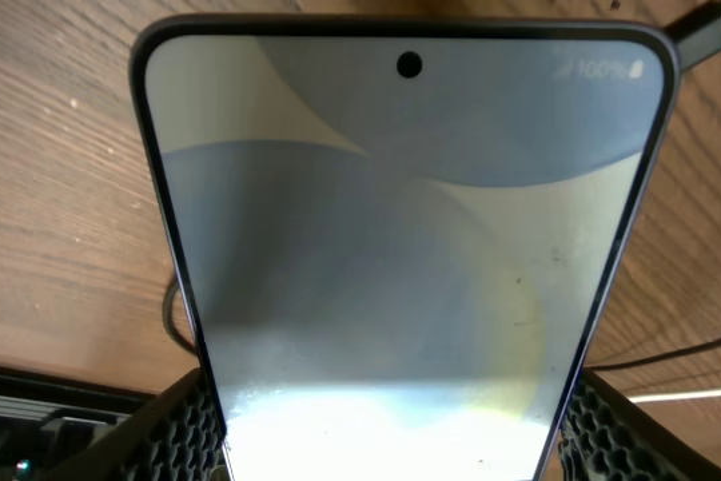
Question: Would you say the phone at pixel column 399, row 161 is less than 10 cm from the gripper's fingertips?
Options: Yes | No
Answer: Yes

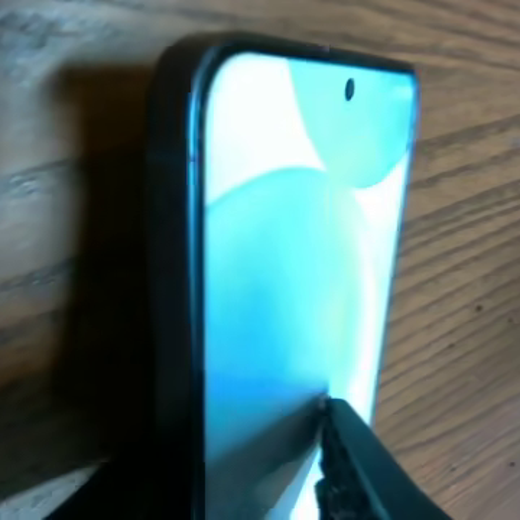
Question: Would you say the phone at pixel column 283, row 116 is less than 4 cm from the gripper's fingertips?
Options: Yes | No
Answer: No

